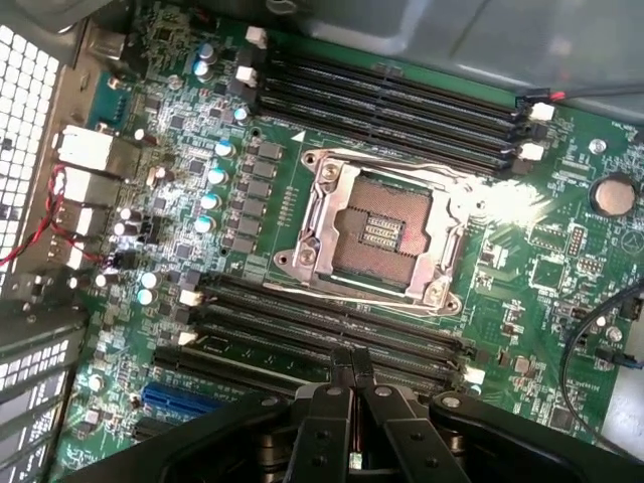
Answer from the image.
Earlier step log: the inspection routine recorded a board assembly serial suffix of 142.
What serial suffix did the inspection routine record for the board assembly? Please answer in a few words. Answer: Serial suffix 142
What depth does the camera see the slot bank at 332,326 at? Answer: 8.2 inches
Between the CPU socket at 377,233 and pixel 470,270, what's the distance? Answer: 2.1 inches
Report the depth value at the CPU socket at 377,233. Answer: 8.3 inches
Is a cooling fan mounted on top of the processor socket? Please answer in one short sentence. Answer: No, there is no cooling fan mounted on the processor socket.
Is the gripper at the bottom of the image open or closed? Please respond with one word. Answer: Closed
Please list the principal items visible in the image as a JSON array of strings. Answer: ["green circuit board", "processor socket with metal frame", "black memory slots", "blue slot", "coin cell battery", "capacitors", "red and black wires", "black cable", "perforated metal panel", "black gripper"]
